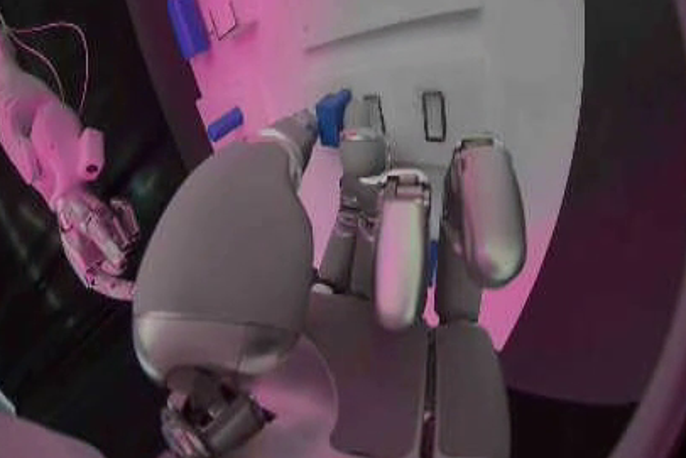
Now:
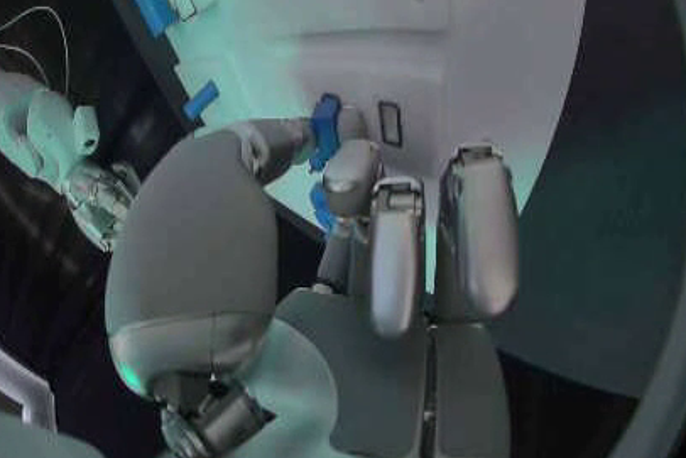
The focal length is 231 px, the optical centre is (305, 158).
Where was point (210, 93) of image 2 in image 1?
[234, 119]
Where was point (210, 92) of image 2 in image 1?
[234, 117]
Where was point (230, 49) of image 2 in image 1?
[263, 70]
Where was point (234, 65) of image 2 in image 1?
[265, 87]
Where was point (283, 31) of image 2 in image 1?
[326, 36]
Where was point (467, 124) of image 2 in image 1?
[502, 101]
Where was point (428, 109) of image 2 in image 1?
[466, 92]
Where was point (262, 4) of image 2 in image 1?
[308, 12]
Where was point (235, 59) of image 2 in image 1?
[267, 80]
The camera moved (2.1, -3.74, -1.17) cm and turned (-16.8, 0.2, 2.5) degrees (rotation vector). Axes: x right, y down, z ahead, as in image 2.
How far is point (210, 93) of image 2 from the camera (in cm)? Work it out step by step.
In image 1: (234, 119)
Lens distortion: too large to triangulate
Depth ≈ 21.0 cm
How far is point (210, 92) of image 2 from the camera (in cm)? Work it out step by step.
In image 1: (234, 117)
Lens distortion: too large to triangulate
Depth ≈ 20.9 cm
